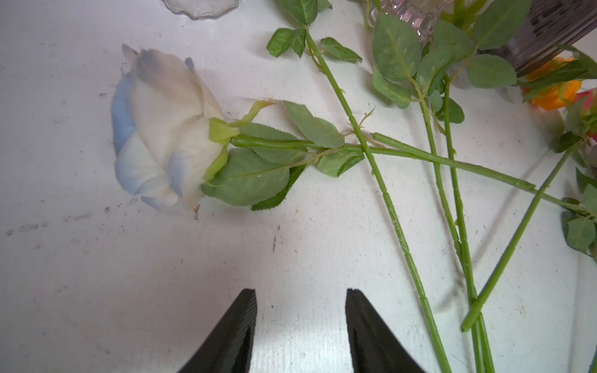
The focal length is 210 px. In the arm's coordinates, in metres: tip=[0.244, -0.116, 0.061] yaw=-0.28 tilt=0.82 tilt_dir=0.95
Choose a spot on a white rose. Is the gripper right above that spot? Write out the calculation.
White rose: at (164, 105)
Where the gripper would land: (274, 285)
Gap right in the picture ≈ -0.064 m
Gap up in the picture ≈ 0.076 m
Picture right, in the arm's axes = (cos(yaw), sin(yaw)) = (cos(-0.28), sin(-0.28)) = (0.961, -0.276)
Picture up, in the arm's axes = (-sin(yaw), cos(yaw)) = (0.276, 0.961)
Move = gap right × picture right + gap up × picture up = -0.064 × (0.961, -0.276) + 0.076 × (0.276, 0.961) = (-0.041, 0.091) m
Target = tip + move = (0.244, -0.116) + (-0.041, 0.091) = (0.203, -0.025) m
Distance to move = √((-0.041)² + 0.091²) = 0.100 m
Lined up (within 0.02 m)? 0.100 ≥ 0.02, so no
